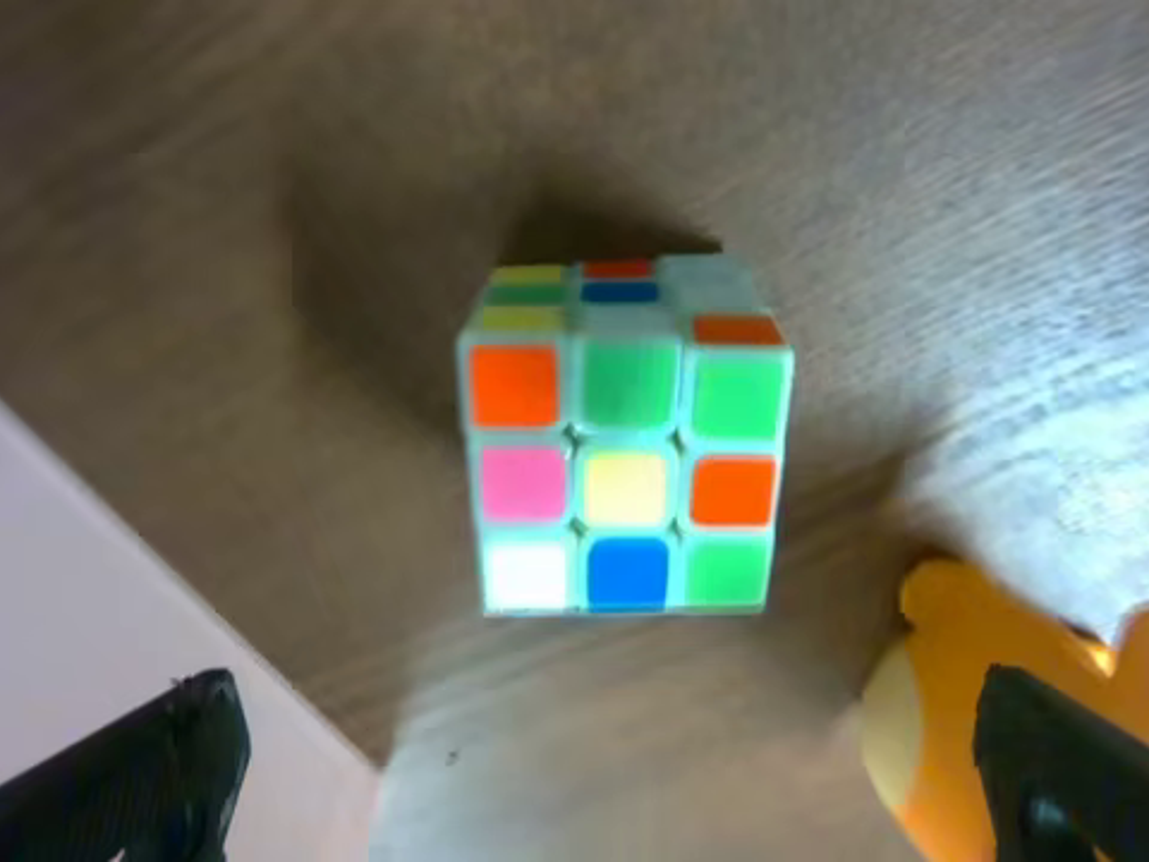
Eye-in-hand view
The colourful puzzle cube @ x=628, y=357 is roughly 5.5 centimeters across.
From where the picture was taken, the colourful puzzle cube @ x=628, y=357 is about 12.9 centimeters away.
